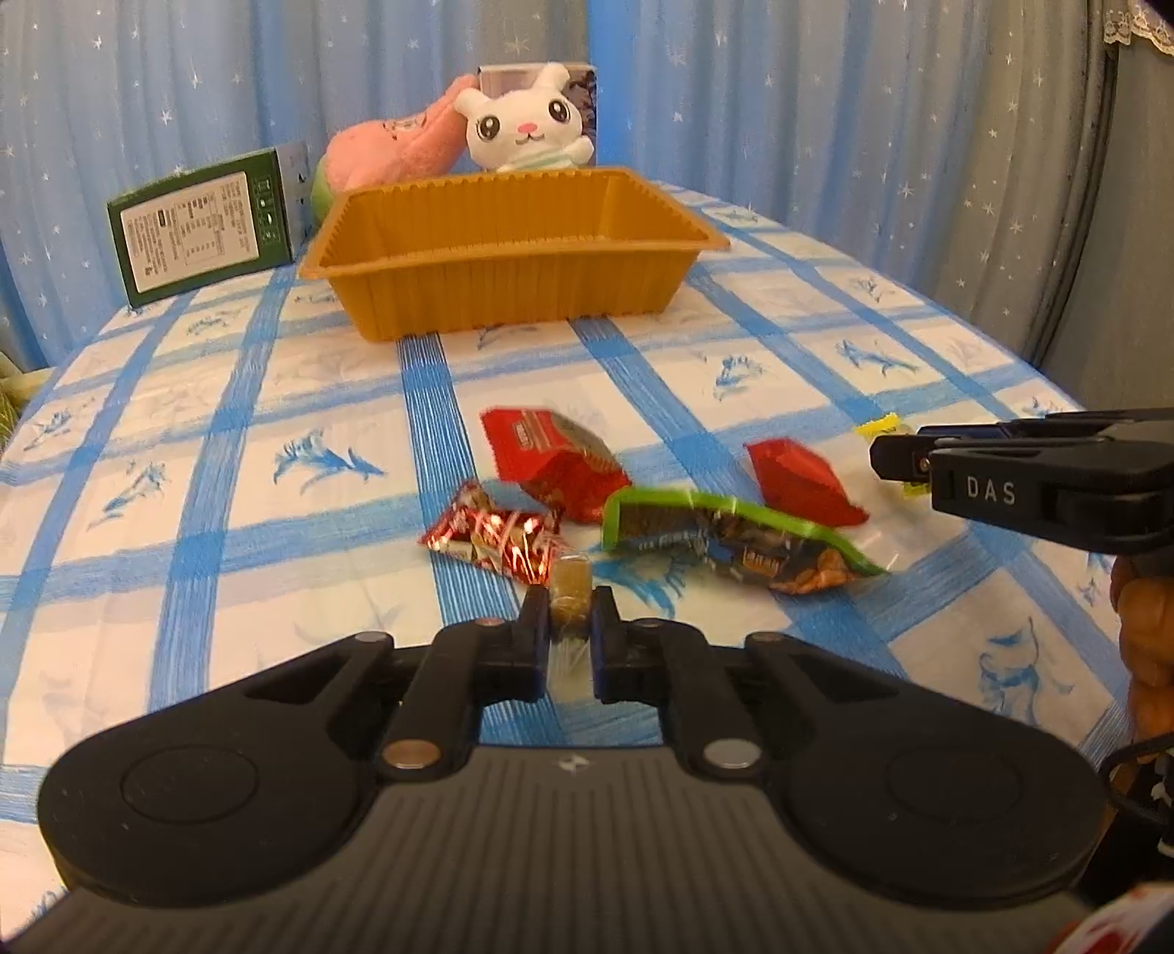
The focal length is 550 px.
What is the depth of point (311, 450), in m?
0.256
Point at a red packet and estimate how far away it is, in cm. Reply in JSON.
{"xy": [549, 458], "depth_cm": 19.1}
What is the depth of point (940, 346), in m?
0.363
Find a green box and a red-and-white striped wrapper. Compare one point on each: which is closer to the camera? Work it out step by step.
Green box: pixel (202, 224), depth ~ 42.3 cm
Red-and-white striped wrapper: pixel (503, 540), depth ~ 19.5 cm
Compare the depths: 19.5 < 42.3
Answer: red-and-white striped wrapper
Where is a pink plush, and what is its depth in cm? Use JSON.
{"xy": [396, 147], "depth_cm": 52.3}
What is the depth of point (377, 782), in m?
0.054
